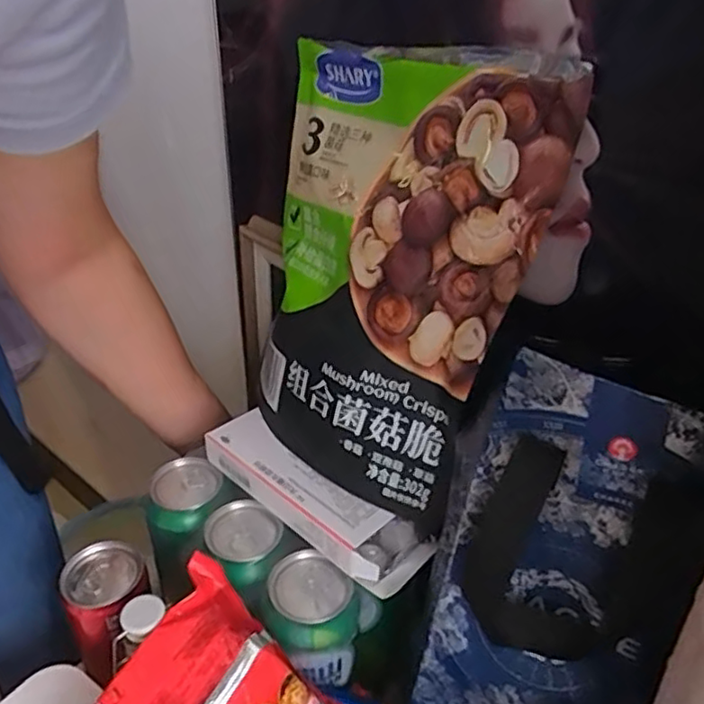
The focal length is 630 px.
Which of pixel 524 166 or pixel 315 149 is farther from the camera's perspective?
pixel 315 149

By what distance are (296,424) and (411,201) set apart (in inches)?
6.96

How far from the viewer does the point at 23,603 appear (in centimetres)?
49.7

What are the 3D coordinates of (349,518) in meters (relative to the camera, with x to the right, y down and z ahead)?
(-0.001, 0.109, 0.413)

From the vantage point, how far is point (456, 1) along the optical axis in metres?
0.35

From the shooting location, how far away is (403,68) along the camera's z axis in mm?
387

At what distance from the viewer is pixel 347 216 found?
16.30 inches

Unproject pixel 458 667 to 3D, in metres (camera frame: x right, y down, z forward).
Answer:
(0.062, 0.184, 0.368)

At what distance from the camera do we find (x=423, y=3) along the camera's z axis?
0.36 metres

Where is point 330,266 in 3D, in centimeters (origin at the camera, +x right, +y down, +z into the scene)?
(-1.5, -5.9, 43.5)

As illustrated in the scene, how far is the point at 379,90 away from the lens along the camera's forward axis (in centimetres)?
41.1

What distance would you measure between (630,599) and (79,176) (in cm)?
38.1

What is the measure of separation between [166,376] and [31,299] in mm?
117

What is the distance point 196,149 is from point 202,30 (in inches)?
4.50

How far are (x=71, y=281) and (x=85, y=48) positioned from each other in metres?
0.18

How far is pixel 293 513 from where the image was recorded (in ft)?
1.41

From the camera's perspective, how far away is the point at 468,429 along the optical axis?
1.215 feet

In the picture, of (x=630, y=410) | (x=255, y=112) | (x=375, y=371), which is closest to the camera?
(x=630, y=410)

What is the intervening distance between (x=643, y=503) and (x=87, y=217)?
14.24 inches

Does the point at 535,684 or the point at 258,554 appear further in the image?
the point at 258,554

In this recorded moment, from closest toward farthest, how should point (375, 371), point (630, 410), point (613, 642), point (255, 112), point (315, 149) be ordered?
1. point (630, 410)
2. point (613, 642)
3. point (375, 371)
4. point (315, 149)
5. point (255, 112)

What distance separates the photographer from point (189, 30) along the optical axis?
1.857 ft
